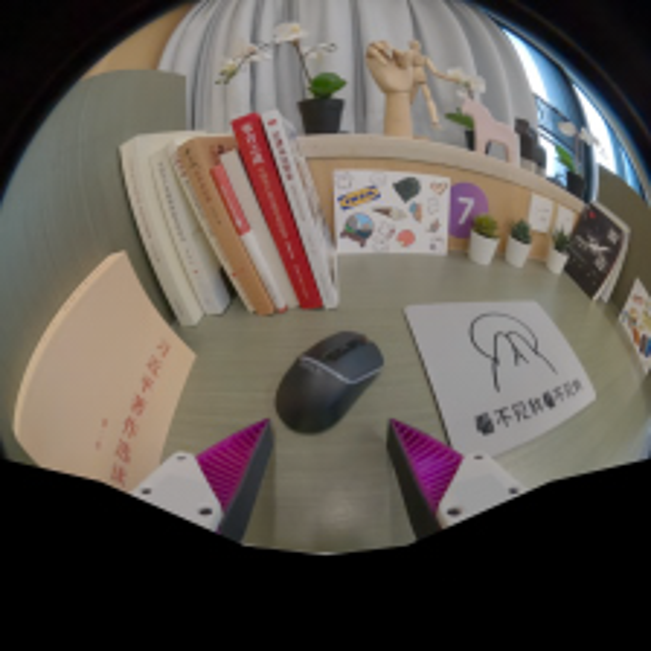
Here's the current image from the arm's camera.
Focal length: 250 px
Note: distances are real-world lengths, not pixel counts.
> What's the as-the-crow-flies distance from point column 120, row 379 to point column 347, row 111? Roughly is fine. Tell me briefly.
About 29 inches apart.
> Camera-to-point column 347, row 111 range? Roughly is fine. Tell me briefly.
Maybe 19 inches.
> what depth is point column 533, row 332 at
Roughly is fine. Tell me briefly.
The camera is 10 inches from point column 533, row 332.
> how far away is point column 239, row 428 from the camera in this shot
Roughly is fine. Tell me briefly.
Close to 8 inches.
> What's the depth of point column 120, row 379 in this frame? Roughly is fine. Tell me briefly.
Approximately 6 inches.
